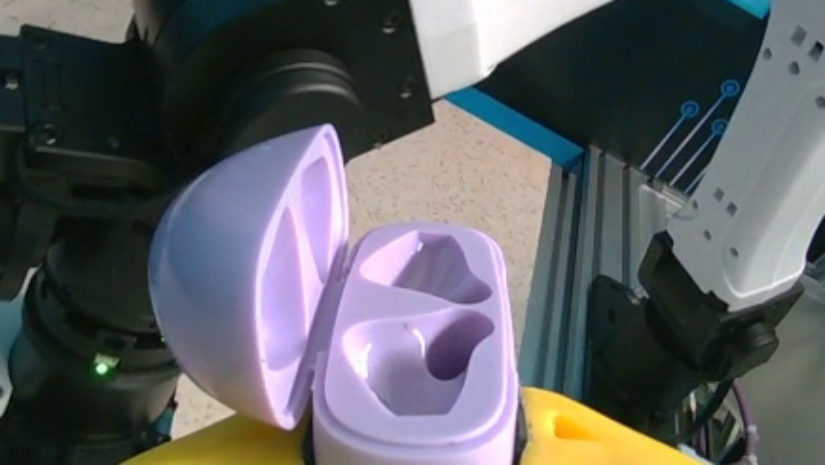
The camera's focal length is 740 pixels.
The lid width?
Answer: 2.0 cm
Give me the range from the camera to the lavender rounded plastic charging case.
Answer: 7.8 cm
